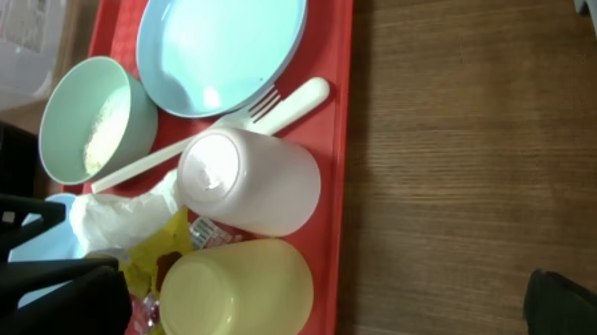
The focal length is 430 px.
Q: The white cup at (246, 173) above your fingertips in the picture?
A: Yes
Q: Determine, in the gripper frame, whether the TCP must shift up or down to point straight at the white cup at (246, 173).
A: Down
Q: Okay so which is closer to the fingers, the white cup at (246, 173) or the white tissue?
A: The white cup
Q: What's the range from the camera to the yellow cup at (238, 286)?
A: 24.3cm
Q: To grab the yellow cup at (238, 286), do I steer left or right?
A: Left
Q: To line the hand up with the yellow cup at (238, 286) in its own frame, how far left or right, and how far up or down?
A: 5.0cm to the left; 10.9cm down
